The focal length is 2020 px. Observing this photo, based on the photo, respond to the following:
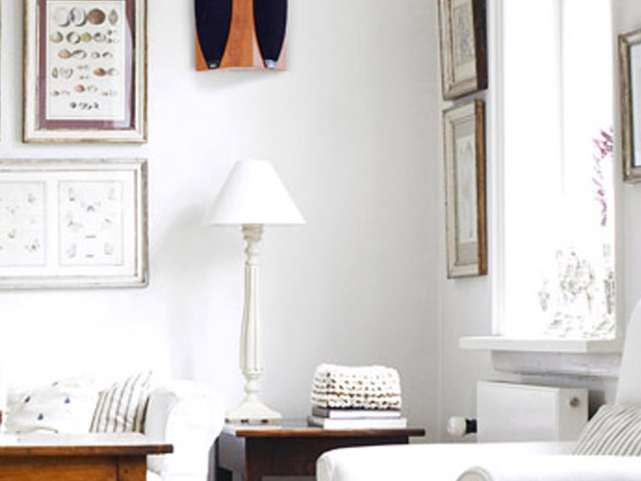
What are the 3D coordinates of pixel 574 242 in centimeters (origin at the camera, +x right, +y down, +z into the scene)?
(79, 1, 624)

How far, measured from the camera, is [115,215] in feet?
23.0

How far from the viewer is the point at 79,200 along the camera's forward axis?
7.02 metres

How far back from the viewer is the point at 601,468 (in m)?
3.54

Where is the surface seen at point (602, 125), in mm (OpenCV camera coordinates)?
(852, -347, 6070)

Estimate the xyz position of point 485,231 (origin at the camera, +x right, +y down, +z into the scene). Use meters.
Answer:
(0.54, -0.03, 6.53)

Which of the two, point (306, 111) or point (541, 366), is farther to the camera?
point (306, 111)

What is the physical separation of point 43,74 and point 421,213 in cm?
141

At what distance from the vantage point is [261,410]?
6.56 metres

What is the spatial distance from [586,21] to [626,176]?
3.03 ft

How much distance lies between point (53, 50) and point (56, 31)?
65 millimetres

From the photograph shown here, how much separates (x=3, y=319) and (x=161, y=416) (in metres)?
1.02

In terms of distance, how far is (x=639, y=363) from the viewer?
4.31 metres

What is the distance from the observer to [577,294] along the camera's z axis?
19.5 ft

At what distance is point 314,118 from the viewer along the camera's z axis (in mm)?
7147

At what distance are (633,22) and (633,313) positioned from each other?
1159 millimetres

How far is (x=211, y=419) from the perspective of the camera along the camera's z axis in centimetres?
620

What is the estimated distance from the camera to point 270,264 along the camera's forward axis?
710cm

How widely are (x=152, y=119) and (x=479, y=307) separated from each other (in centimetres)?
135
